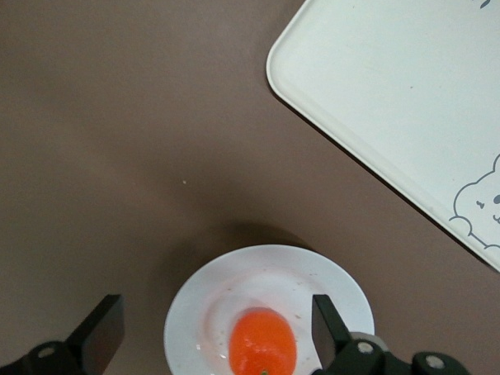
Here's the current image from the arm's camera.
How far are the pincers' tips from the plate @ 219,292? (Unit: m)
Approximately 0.203 metres.
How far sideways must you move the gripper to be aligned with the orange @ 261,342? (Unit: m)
I'd say 0.035 metres right.
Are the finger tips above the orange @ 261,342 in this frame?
Yes.
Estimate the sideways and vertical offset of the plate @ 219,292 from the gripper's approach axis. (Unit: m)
Shift 0.011 metres left and 0.080 metres down.
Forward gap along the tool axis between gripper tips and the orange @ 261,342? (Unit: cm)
16.3 centimetres forward.
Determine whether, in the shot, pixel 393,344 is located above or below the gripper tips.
Pixel 393,344 appears below the gripper tips in the shot.
